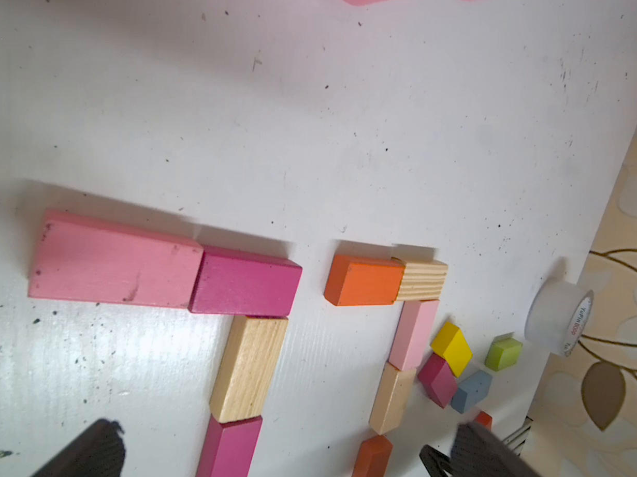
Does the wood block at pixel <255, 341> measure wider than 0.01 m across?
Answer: Yes
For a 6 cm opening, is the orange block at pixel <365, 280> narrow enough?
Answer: Yes
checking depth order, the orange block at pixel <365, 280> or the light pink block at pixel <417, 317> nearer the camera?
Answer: The closer one is the orange block.
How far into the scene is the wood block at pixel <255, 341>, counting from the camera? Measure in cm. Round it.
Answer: Looks like 19 cm.
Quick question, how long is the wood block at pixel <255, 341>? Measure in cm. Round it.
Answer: Somewhere around 6 cm.
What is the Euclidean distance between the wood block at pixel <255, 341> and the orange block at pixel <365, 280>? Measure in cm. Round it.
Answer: Approximately 8 cm.
